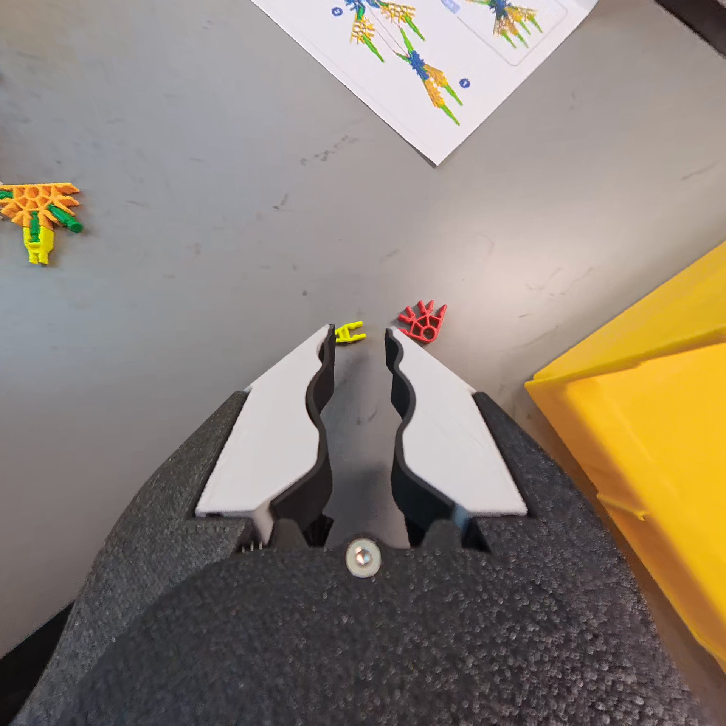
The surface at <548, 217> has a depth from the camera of 0.183 metres.
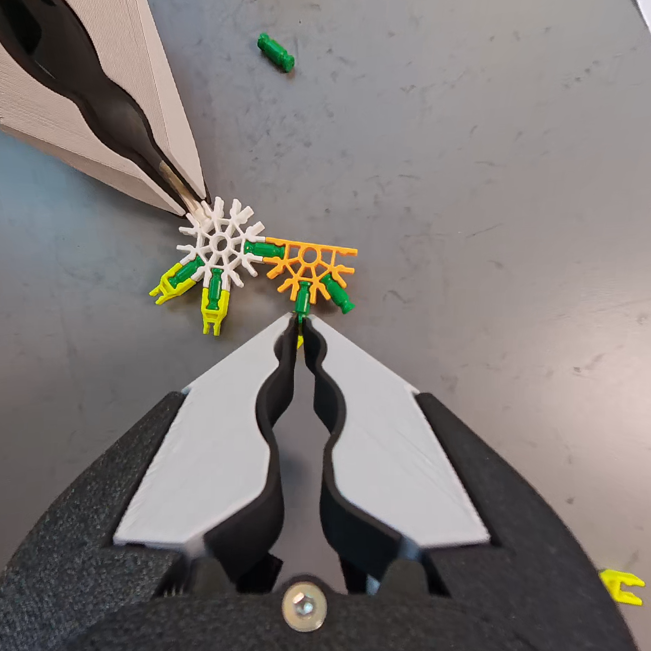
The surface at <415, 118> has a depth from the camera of 0.179 metres.
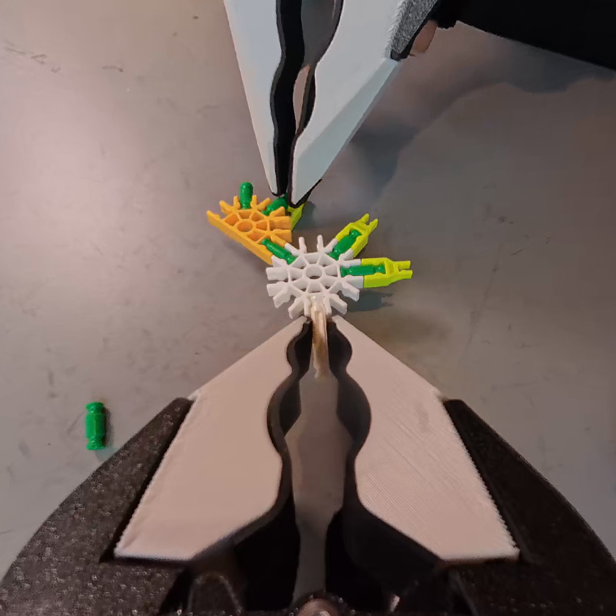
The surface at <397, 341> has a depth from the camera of 0.172 metres.
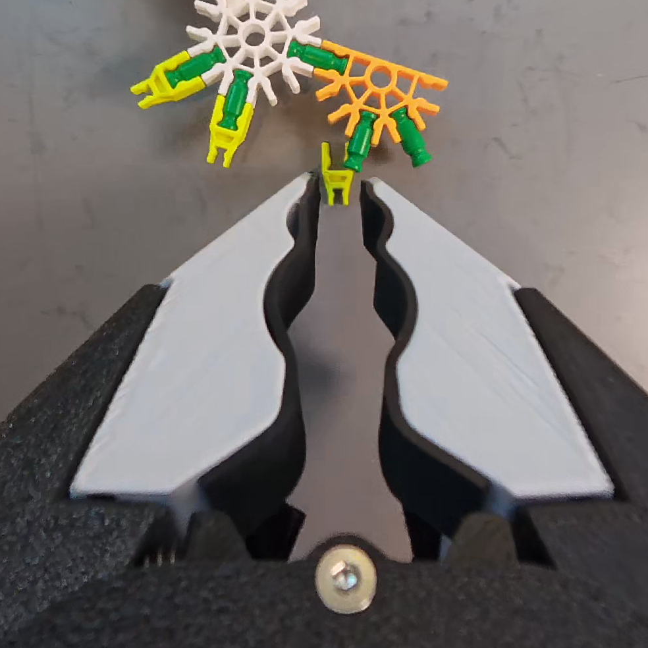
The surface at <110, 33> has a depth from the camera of 0.158 metres.
